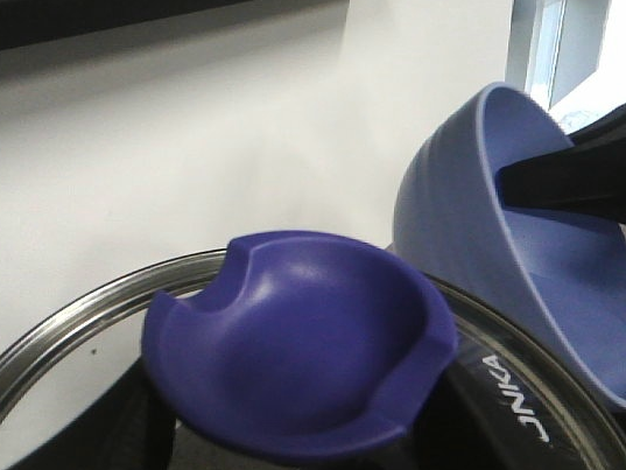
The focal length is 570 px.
how far is point (x=108, y=161) from point (x=309, y=128) in real life
I need it in centimeters. Answer in JSON. -> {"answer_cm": 19.3}
how far is point (x=322, y=265) from point (x=571, y=158) in real life
I need it in centimeters. Answer in JSON. -> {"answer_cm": 21.5}
how far is point (x=377, y=32) from point (x=316, y=248) in real life
I need it in centimeters. Answer in JSON. -> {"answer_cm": 43.6}
Is point (x=316, y=248) farther from the camera than point (x=197, y=238), or is it the other way around? Answer in JSON. -> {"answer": "point (x=197, y=238)"}
Determine whether point (x=309, y=128) is located at a distance greater than 30cm from the camera. Answer in JSON. -> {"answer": true}
